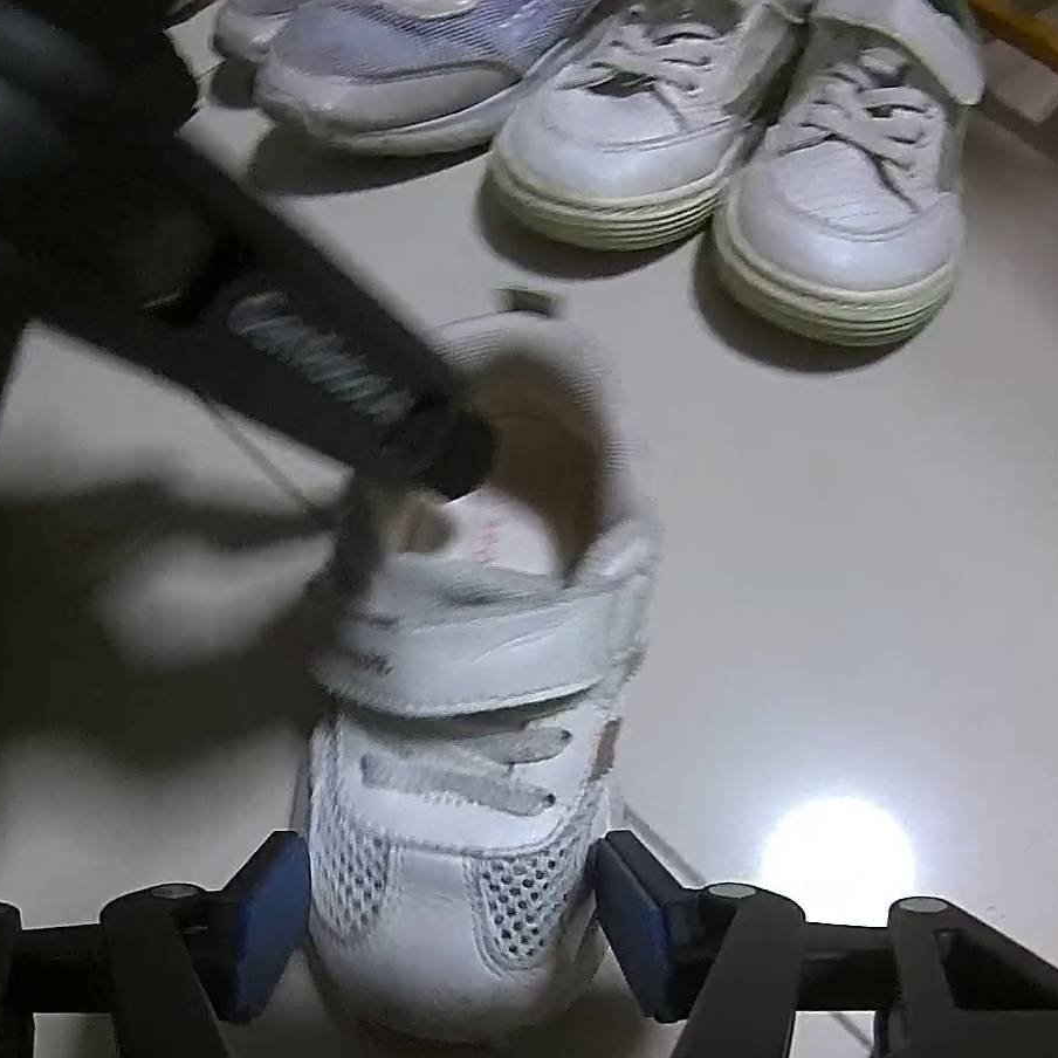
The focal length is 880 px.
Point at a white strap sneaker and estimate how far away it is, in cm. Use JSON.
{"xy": [482, 659], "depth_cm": 13.4}
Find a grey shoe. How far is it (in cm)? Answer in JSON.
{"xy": [417, 57], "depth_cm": 24.7}
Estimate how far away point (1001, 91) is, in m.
0.28
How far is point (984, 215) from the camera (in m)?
0.25
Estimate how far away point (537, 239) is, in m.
0.27
